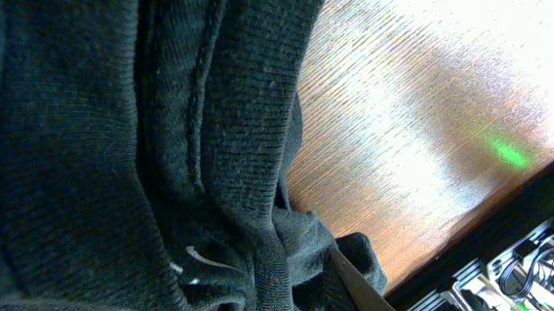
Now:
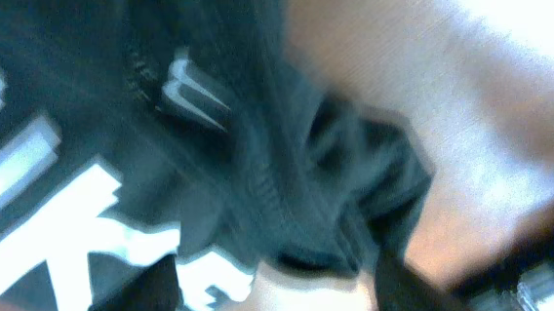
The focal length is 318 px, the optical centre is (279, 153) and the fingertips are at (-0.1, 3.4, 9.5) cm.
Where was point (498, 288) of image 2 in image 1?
[439, 290]
